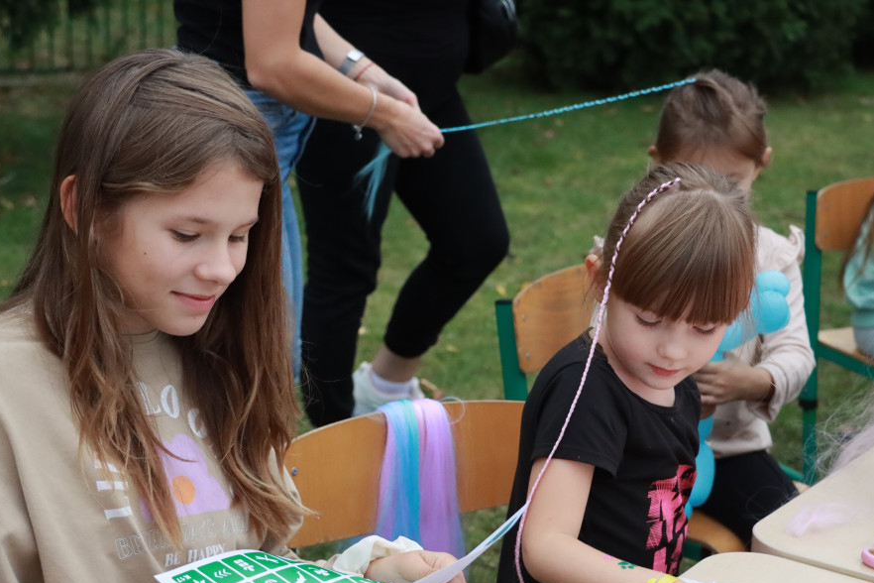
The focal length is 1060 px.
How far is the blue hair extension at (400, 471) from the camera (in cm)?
176.3
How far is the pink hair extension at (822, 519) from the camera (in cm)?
161.3
